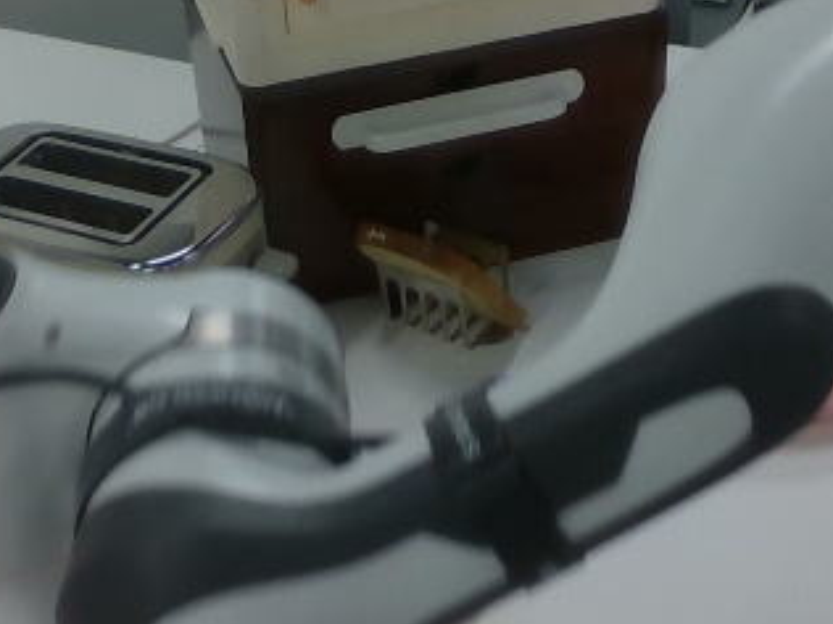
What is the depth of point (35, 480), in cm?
55.7
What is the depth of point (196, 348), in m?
0.55
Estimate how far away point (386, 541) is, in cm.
47.6
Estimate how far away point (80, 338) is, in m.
0.55
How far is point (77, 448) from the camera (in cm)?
56.9
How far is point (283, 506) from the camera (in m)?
0.49
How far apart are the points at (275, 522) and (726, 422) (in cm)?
13.8
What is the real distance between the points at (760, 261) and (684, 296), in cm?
2.5
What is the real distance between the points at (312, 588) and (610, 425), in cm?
10.0
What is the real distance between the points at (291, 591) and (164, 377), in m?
0.10
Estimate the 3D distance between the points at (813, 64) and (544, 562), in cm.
17.5
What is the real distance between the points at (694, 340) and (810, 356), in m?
0.04
